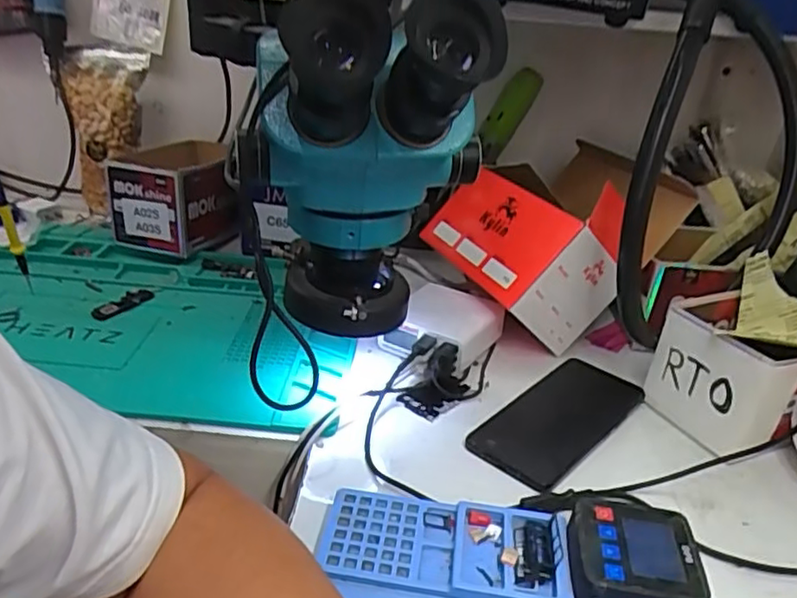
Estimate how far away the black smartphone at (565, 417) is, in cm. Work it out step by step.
Opposite edges: (499, 470), (605, 370)
Real size parallel to the image plane: about 11.6 cm
Apparent size = sqrt((605 - 499)^2 + (470 - 370)^2) = 146 px
Focal length: about 650 px
Distance from the camera = focal length * real size / apparent size = 650 * 11.6 / 146 = 51.6 cm
